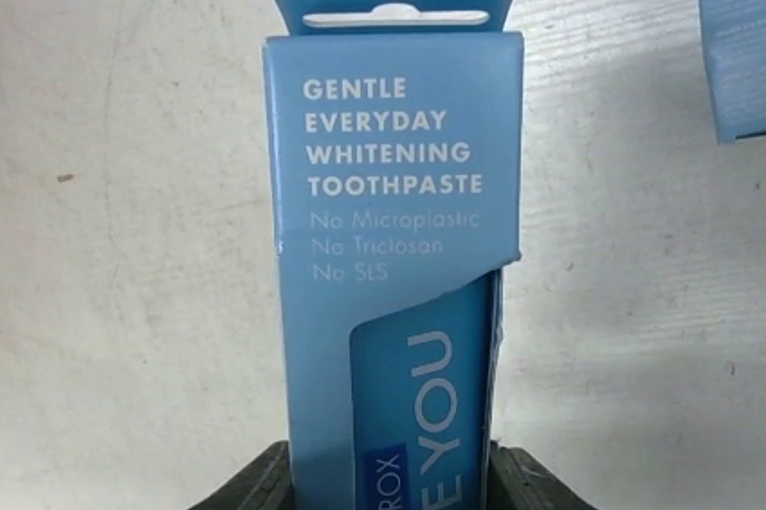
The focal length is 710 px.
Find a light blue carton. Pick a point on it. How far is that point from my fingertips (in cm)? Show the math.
Where the fingertips would meet: pixel (387, 444), depth ≈ 14.9 cm
Light blue carton: pixel (395, 114), depth ≈ 10.0 cm
Ahead = object depth - fingertip depth = 10.0 - 14.9 = -4.9 cm
Right of the fingertips ≈ 0.2 cm
Down from the fingertips ≈ -5.3 cm
Total distance = √(ahead² + right² + down²) = √((-4.9)² + 0.2² + (-5.3)²) = 7.2 cm
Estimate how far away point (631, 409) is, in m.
0.287
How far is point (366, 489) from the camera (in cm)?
11.9
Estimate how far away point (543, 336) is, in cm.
29.1
